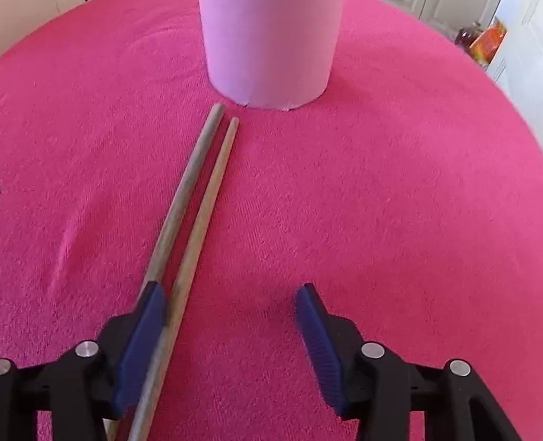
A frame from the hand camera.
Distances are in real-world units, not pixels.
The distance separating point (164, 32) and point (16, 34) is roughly 28.3 cm.
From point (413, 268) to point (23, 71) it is 32.9 cm.
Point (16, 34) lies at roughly 25.8 cm from the camera.
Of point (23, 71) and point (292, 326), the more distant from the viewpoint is point (23, 71).
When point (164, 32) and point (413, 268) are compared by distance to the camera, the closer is point (413, 268).
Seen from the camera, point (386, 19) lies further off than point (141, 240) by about 10.7 cm.
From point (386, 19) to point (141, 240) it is 28.6 cm.
